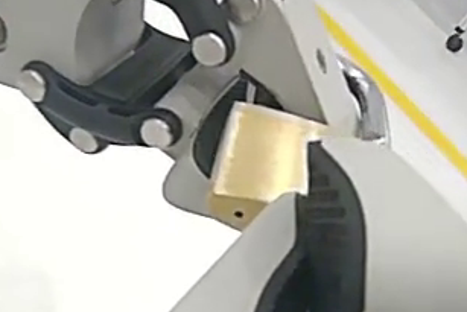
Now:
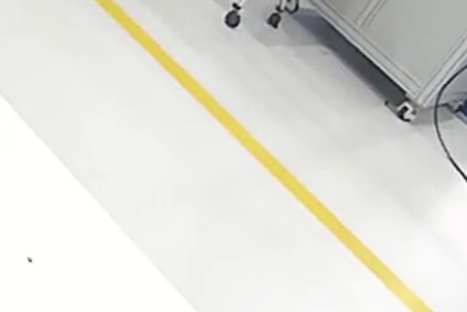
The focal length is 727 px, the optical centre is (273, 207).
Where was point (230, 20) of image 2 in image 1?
[451, 44]
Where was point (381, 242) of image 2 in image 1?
out of view
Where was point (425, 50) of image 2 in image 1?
out of view
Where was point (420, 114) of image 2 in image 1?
out of view
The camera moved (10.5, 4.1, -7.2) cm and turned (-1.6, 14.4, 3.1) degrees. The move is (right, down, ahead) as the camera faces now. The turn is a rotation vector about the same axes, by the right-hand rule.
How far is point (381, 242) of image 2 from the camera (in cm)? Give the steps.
Match in image 1: out of view, so can't triangulate
Depth by eye ≈ 244.3 cm
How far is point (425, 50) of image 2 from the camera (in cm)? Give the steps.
Match in image 1: out of view, so can't triangulate
Depth by eye ≈ 347.5 cm
